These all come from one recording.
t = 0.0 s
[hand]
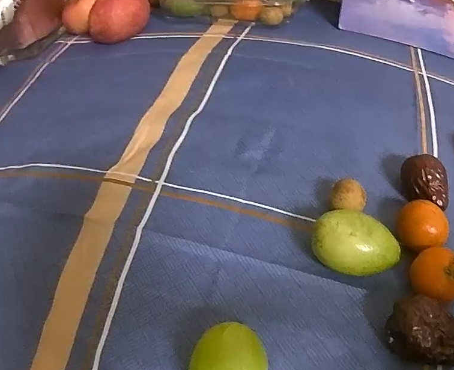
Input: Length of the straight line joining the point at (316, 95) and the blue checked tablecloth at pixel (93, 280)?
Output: about 23.5cm
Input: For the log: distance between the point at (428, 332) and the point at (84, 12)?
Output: about 49.3cm
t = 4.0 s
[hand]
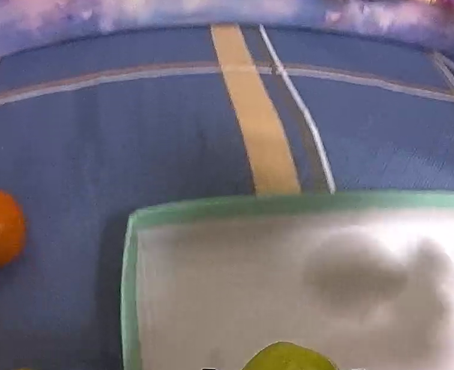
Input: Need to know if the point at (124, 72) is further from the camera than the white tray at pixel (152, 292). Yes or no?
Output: yes
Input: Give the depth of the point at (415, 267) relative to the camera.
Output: about 18.8cm
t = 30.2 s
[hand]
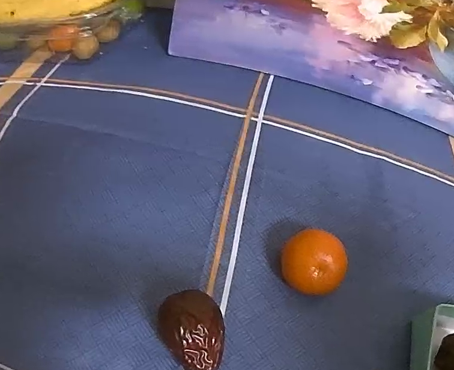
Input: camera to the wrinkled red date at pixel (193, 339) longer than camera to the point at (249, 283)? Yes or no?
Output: no
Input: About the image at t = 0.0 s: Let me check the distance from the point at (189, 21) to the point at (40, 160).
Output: about 25.9cm
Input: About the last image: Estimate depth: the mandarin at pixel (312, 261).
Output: about 19.5cm
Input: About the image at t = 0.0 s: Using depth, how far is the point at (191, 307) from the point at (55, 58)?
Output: about 38.5cm
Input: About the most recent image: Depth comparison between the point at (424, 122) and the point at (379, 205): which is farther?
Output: the point at (424, 122)
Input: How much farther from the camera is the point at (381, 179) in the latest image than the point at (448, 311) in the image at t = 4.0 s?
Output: 10.0cm
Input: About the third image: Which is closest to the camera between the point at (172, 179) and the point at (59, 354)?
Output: the point at (59, 354)
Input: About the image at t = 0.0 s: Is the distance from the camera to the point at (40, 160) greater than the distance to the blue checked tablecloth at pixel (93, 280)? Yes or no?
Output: yes
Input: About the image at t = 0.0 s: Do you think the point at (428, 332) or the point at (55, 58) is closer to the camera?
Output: the point at (428, 332)
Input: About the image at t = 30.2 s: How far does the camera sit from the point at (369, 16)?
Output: about 28.2cm
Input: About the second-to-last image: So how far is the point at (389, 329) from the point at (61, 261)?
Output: about 17.2cm
